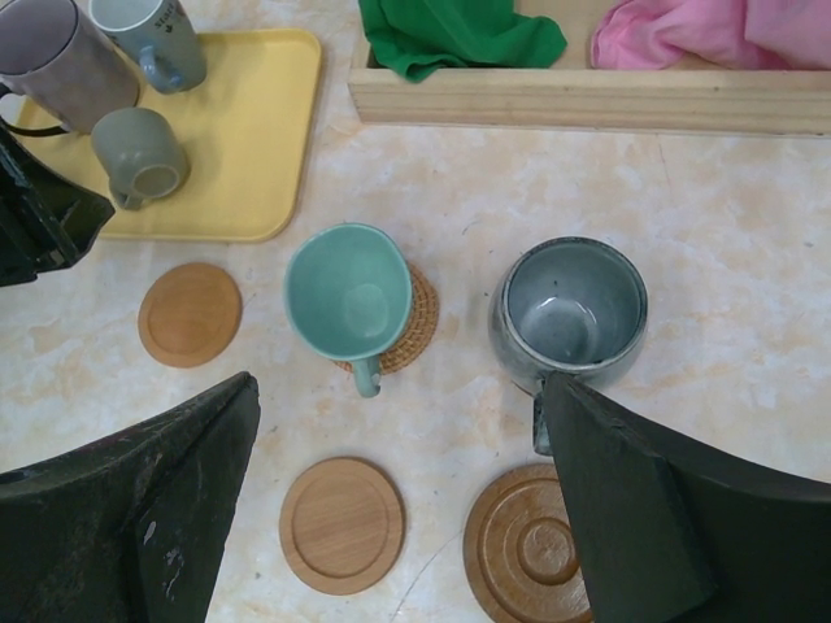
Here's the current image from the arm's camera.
The grey cup at pixel <139, 152> should sit in the middle of the final image. Trimming is not allowed, only adding canvas: which side, right or left?
left
To come at the teal cup at pixel <347, 286> from its side facing the gripper, should you approach it from its left or right, in the camera's view?
right
Which direction word would guide someone correctly about where the teal cup at pixel <347, 286> is relative to the grey cup at pixel <139, 152>, right or left?
right
